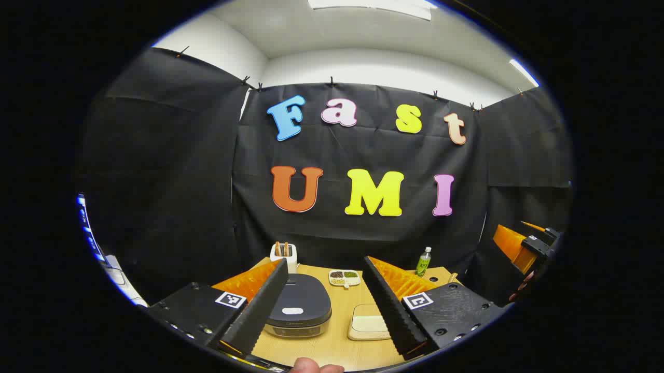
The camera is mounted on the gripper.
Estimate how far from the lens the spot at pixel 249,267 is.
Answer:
Approximately 92.5cm.
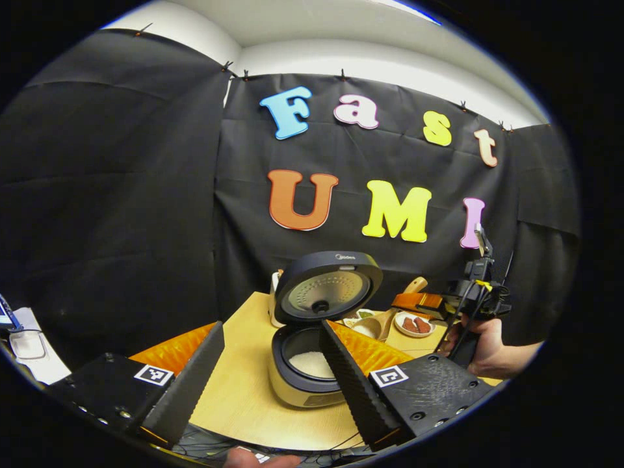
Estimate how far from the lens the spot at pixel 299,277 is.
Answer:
Approximately 34.7cm.
